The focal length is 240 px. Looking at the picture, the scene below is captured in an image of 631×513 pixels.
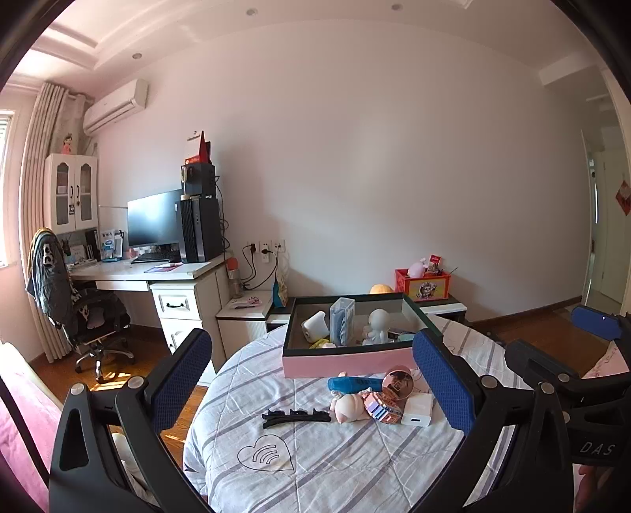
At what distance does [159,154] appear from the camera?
147.5 cm

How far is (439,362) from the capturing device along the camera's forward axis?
0.080m

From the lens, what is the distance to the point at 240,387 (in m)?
0.340

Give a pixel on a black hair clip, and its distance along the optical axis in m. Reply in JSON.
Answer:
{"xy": [296, 417], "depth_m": 0.274}

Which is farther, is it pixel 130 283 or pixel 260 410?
pixel 130 283

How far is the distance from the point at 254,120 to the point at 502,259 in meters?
2.118

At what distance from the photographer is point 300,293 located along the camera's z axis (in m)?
1.610

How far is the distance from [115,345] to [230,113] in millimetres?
2007

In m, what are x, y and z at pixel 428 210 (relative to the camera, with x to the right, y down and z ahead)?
(0.788, -0.330, 1.467)

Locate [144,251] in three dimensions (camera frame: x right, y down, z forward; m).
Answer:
(-1.293, -0.066, 1.578)

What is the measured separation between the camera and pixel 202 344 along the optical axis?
9.5 centimetres

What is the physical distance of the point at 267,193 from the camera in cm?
149.9

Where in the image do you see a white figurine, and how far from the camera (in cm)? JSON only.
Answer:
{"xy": [376, 325], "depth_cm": 44.0}

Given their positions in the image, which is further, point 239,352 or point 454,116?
point 454,116

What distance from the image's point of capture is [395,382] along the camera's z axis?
0.288 metres

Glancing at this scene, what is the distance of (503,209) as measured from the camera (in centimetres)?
142.1

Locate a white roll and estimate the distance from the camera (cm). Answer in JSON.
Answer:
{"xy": [315, 325], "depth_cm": 47.0}

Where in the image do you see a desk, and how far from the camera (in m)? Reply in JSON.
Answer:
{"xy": [118, 270], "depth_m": 1.209}

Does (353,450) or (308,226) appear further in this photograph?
(308,226)

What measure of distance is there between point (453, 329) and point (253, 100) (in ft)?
5.622

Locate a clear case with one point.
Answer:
(342, 322)

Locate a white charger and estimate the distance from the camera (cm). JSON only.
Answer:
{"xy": [417, 410], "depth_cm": 24.8}

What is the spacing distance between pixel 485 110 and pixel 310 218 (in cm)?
170.1
